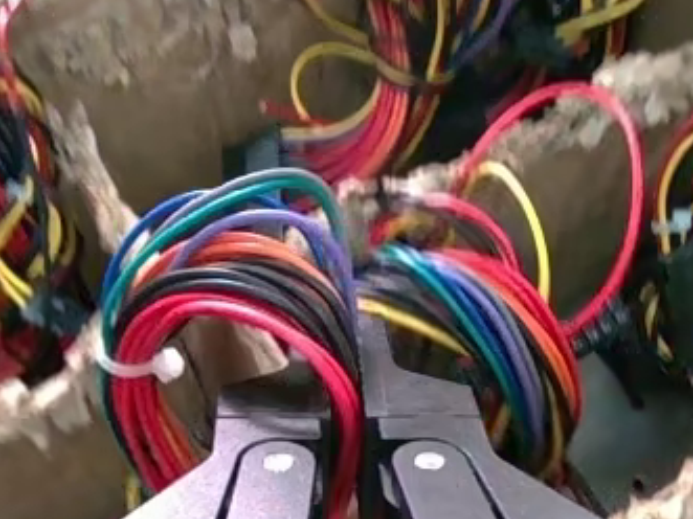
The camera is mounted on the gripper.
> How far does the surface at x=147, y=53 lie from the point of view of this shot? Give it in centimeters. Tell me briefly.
It's roughly 25.0cm from the lens.
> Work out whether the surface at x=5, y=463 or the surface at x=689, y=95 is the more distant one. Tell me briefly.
The surface at x=689, y=95 is deeper.
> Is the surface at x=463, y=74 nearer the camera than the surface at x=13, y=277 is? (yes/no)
No
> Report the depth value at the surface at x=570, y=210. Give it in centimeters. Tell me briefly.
Depth: 23.1cm.
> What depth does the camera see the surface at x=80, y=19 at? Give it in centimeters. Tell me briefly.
23.7cm or so.
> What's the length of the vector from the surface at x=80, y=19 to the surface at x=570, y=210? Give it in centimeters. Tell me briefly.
~13.4cm
